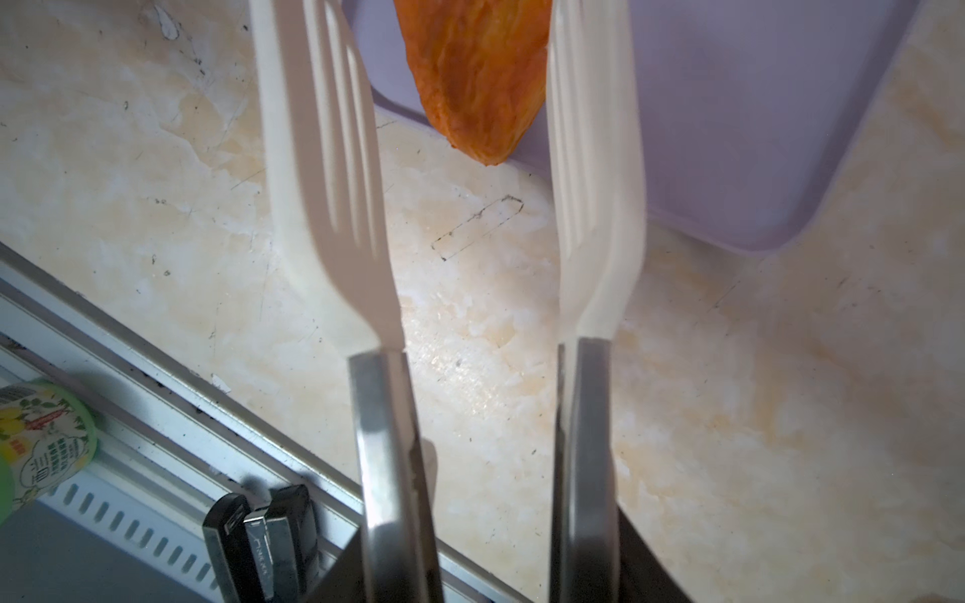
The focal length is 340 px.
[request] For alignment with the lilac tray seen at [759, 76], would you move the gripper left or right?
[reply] right
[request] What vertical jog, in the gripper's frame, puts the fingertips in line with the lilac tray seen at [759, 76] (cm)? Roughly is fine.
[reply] up: 10
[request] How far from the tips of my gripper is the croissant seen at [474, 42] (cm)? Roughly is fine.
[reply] 16
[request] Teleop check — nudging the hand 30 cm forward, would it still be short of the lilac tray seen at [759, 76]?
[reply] no
